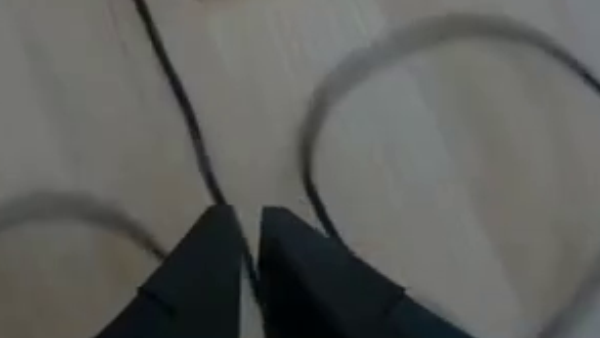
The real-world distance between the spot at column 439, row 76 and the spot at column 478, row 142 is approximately 1.8 cm.
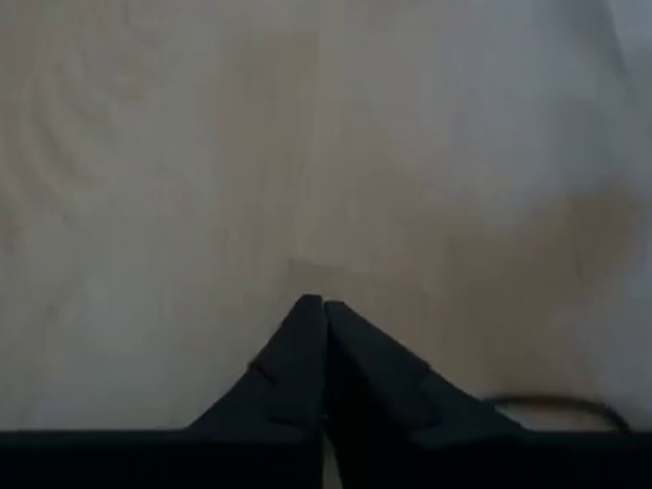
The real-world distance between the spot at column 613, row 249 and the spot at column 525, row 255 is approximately 3.2 cm.
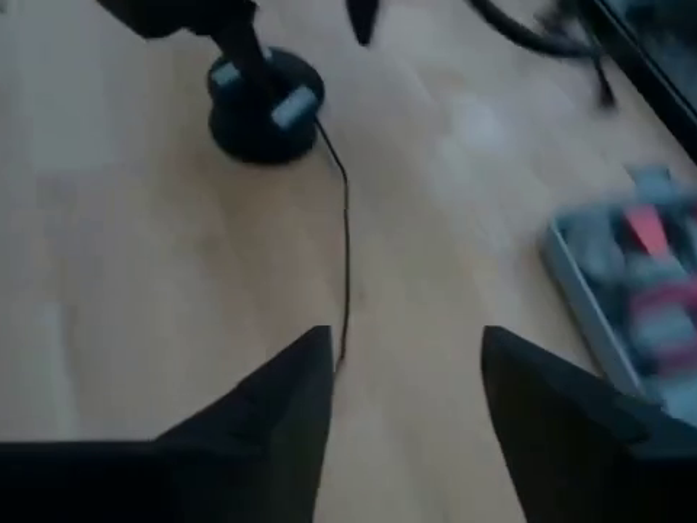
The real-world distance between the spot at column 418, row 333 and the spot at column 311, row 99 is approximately 14.7 cm.
